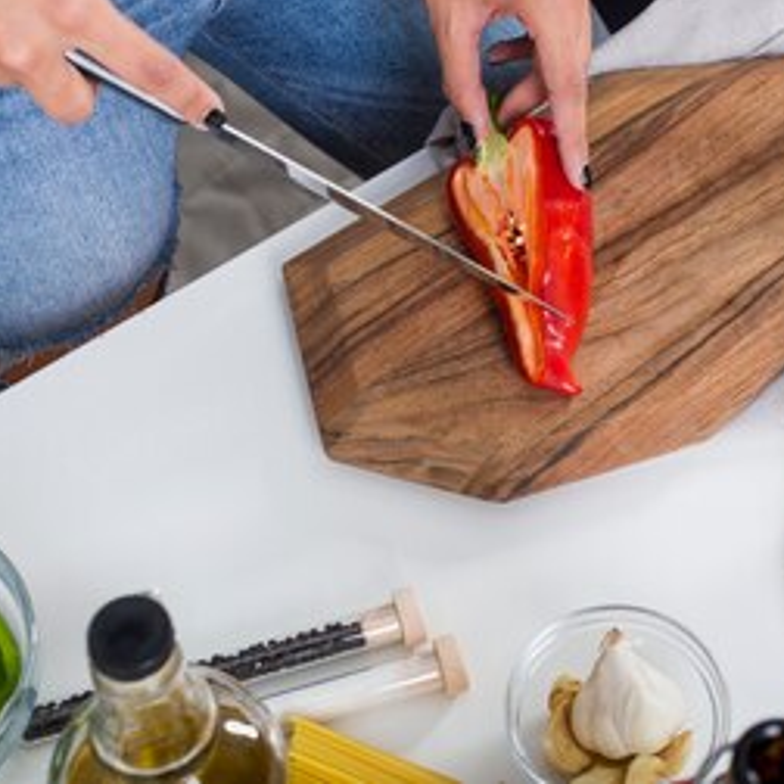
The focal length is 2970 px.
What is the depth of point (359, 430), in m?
1.388
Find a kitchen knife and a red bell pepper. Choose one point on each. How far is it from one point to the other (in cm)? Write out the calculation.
Kitchen knife: at (309, 182), depth ≈ 138.5 cm
Red bell pepper: at (530, 244), depth ≈ 143.3 cm
Gap across the image ≈ 10.7 cm
Depth gap = 143.3 - 138.5 = 4.8 cm
Straight-line distance = sqrt(gap across the image^2 + depth gap^2) = sqrt(10.7^2 + 4.8^2) = 11.7 cm
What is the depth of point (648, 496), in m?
1.389
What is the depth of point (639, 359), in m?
1.402
